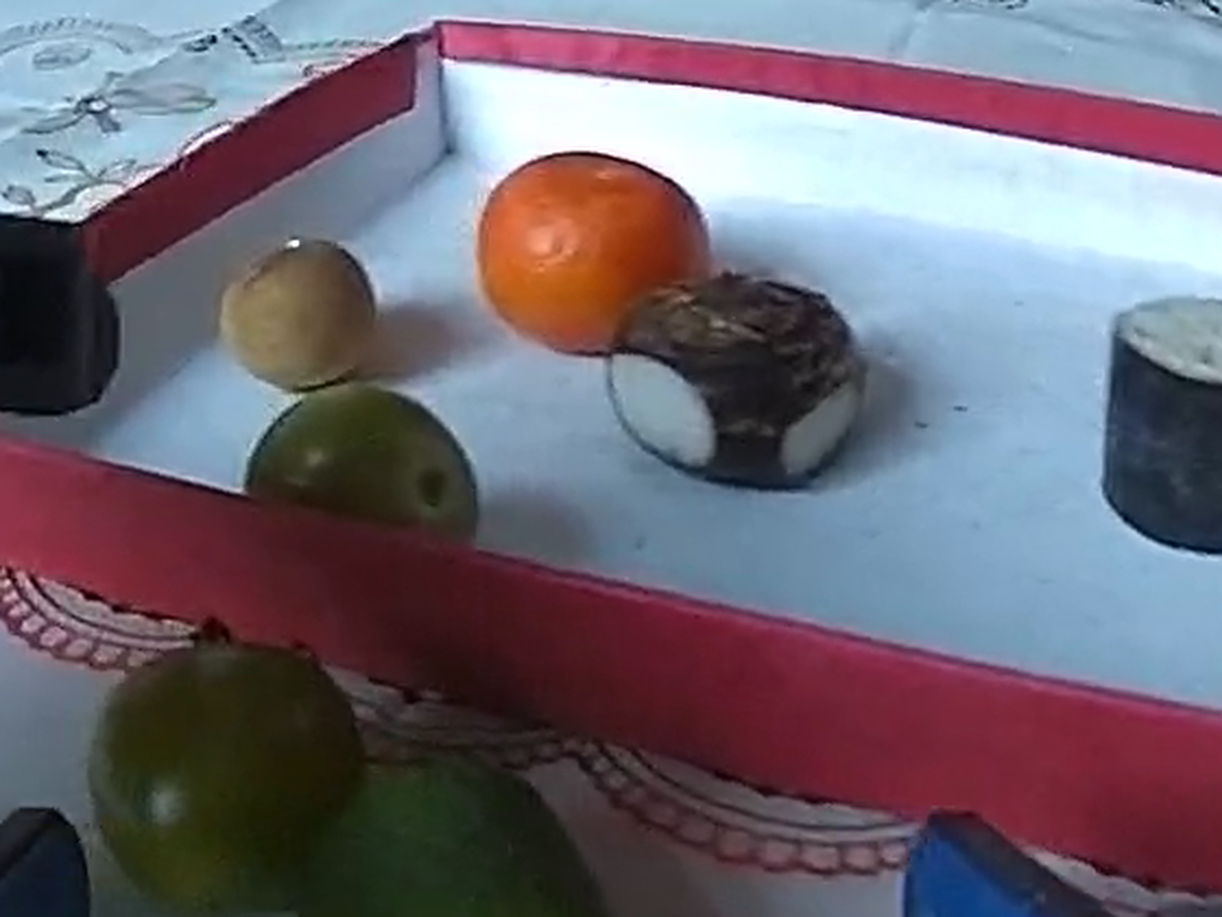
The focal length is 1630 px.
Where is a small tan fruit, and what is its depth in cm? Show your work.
Position in the image: (295, 315)
Endpoints: (231, 353), (370, 284)
Size in the image = √((370 − 231)² + (353 − 284)²) = 155 px
Physical size ≈ 2.8 cm
Depth = focal length × physical size ÷ size in the image = 1630 × 2.8 ÷ 155 = 29.4 cm
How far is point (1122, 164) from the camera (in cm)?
32.6
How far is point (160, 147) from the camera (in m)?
0.428
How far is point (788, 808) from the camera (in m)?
0.204
